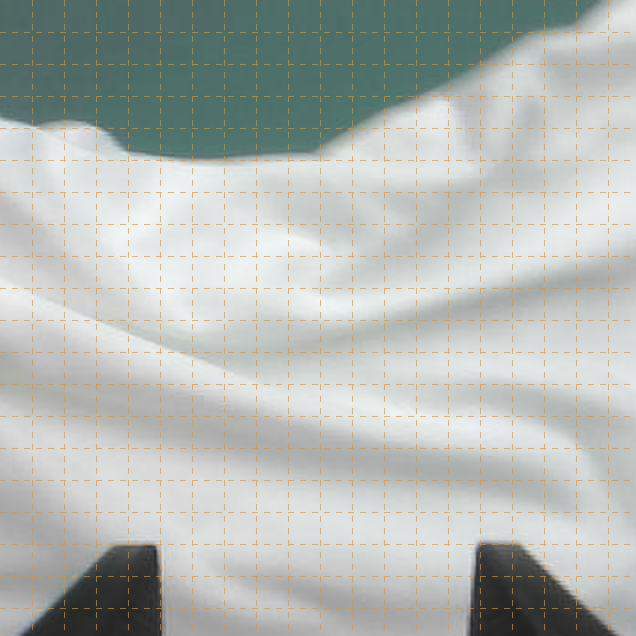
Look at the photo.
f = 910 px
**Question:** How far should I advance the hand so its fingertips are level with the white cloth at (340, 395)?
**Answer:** 7.7 inches.

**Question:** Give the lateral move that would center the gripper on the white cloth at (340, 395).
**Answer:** Right by 0.4 inches.

